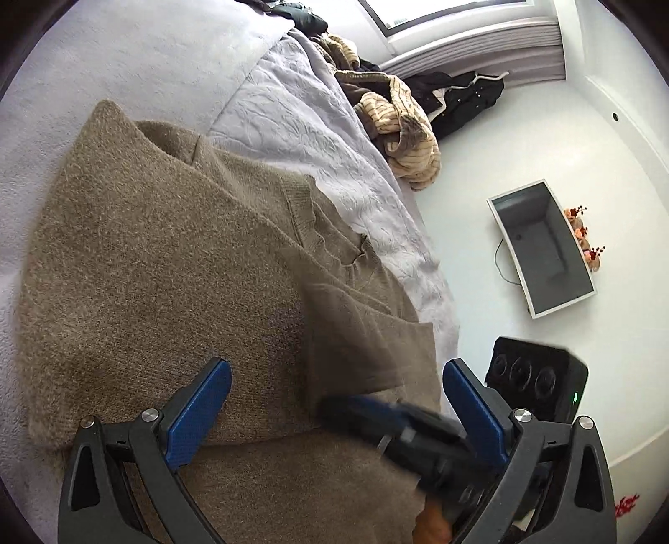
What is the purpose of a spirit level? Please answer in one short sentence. A spirit level shows whether a surface is horizontal or vertical.
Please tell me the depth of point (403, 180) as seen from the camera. about 76.4 cm
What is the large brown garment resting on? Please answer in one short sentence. The brown garment is resting on a bed with pale covers.
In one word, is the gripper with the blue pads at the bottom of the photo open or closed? Open
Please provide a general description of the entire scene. A brown knitted garment is spread on a bed with pale covers, and a gripper with blue pads is positioned above it. Other clothes are piled at the far side of the bed, near a window. A dark screen with a white frame is visible against a white wall.
